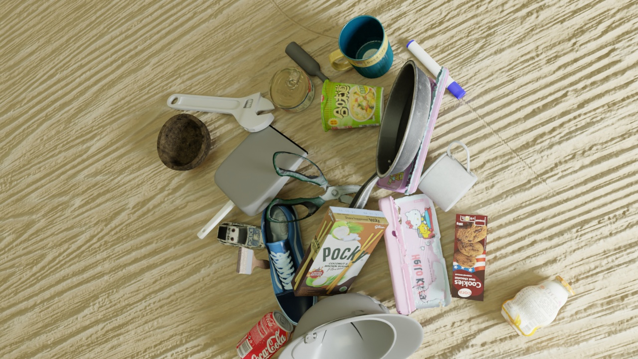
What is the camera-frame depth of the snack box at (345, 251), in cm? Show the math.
Edges: (363, 208), (315, 295)
Physical size across the line of sight ≈ 17.0 cm
Size in pixels = sqrt((363 - 315)^2 + (295 - 208)^2) = 99 px
Focal length ≈ 460 px
Distance = focal length * physical size / size in pixels = 460 * 17.0 / 99 = 79.0 cm
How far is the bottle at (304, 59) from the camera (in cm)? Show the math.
Edges: (287, 44), (325, 80)
Physical size across the line of sight ≈ 10.5 cm
Size in pixels = sqrt((325 - 287)^2 + (80 - 44)^2) = 52 px
Distance = focal length * physical size / size in pixels = 460 * 10.5 / 52 = 92.9 cm
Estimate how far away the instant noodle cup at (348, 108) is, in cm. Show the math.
Edges: (320, 104), (383, 104)
Physical size across the line of sight ≈ 11.7 cm
Size in pixels = 383 - 320 = 63 px
Distance = focal length * physical size / size in pixels = 460 * 11.7 / 63 = 85.4 cm
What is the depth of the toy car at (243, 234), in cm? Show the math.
Edges: (217, 235), (263, 242)
Physical size across the line of sight ≈ 9.5 cm
Size in pixels = sqrt((263 - 217)^2 + (242 - 235)^2) = 47 px
Distance = focal length * physical size / size in pixels = 460 * 9.5 / 47 = 93.0 cm
